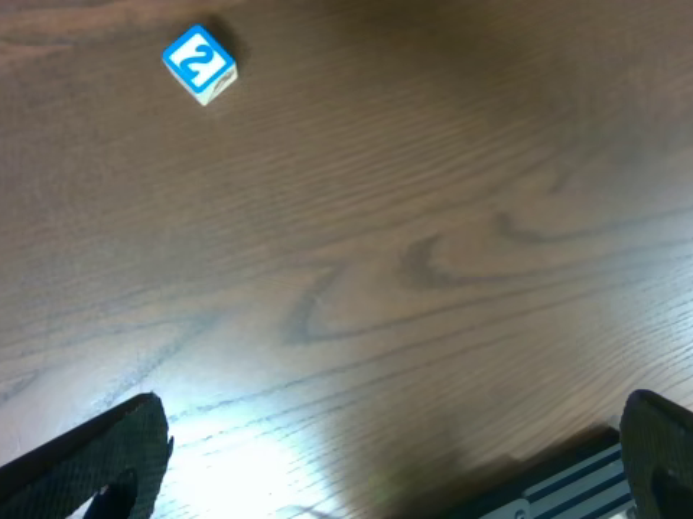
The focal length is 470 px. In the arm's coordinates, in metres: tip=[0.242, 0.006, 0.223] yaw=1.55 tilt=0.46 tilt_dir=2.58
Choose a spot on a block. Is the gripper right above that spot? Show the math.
Block: pixel (199, 62)
Where the gripper would land: (303, 295)
Gap right in the picture ≈ -0.062 m
Gap up in the picture ≈ 0.140 m
Picture right, in the arm's axes = (cos(yaw), sin(yaw)) = (cos(1.55), sin(1.55)) = (0.021, 1.000)
Picture up, in the arm's axes = (-sin(yaw), cos(yaw)) = (-1.000, 0.021)
Move = gap right * picture right + gap up * picture up = -0.062 * (0.021, 1.000) + 0.140 * (-1.000, 0.021) = (-0.141, -0.059) m
New position = tip + move = (0.242, 0.006) + (-0.141, -0.059) = (0.101, -0.053) m
Length of the move = sqrt((-0.141)^2 + (-0.059)^2) = 0.153 m
Lined up (within 0.02 m)? 0.153 >= 0.02, so no
